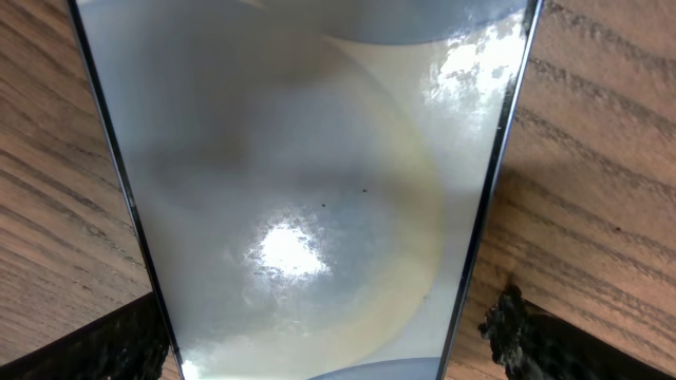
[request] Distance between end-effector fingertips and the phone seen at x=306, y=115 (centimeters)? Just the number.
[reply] 5.6
